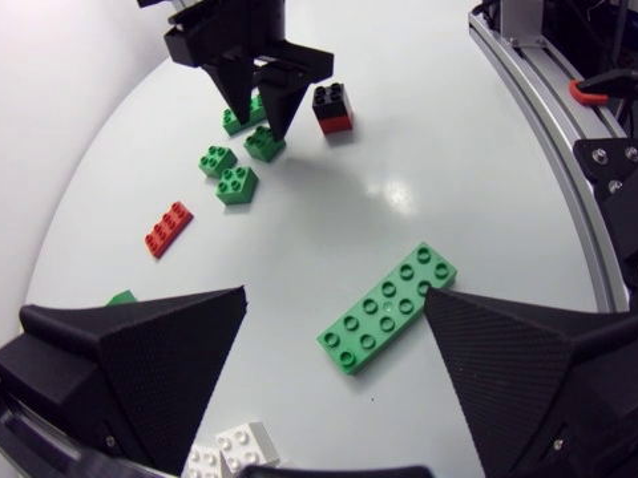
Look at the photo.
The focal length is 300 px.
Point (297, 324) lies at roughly 21.5 cm from the camera.
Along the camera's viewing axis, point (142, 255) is 30.9 cm out.
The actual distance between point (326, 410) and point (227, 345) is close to 11.8 cm.
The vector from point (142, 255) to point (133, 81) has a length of 79.8 cm.
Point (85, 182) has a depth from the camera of 48.9 cm.
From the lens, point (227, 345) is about 9.7 cm away.
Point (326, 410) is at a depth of 17.8 cm.
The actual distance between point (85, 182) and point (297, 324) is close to 57.7 cm.
